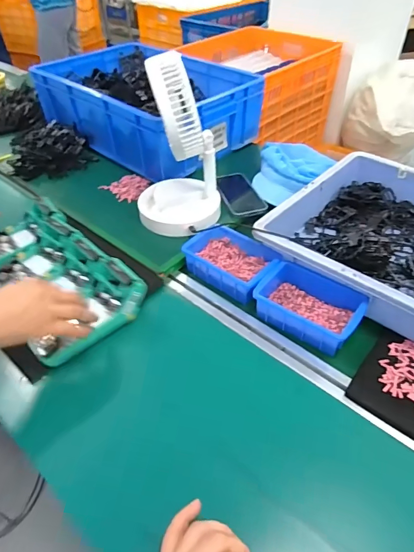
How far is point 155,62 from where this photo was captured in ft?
1.930

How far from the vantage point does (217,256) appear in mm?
691

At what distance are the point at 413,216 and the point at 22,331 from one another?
2.379ft

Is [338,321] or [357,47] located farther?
[357,47]

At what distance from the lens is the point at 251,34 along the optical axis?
1.623 m

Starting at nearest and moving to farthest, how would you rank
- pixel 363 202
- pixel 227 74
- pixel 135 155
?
pixel 363 202, pixel 135 155, pixel 227 74

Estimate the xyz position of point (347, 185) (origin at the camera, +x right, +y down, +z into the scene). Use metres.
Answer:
(0.297, -0.192, 0.823)

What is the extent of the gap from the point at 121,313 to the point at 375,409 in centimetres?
36.8

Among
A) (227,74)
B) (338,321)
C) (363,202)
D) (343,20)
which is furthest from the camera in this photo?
(343,20)

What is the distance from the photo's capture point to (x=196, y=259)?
2.170 ft

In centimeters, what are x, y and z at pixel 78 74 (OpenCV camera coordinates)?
(-36.0, -56.6, 109.0)

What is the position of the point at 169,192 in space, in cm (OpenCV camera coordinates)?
(-7.9, -17.6, 82.0)

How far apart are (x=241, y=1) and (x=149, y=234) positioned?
2332 millimetres

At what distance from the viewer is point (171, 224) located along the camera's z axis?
73.4 cm

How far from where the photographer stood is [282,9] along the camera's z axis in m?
1.702

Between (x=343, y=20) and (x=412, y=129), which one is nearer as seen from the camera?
(x=412, y=129)

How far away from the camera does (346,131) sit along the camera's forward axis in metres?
1.733

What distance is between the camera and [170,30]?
228.6 cm

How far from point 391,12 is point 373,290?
1.730 meters

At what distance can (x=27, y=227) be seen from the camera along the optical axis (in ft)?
2.447

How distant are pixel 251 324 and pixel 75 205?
506 millimetres

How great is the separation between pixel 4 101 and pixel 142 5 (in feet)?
4.766
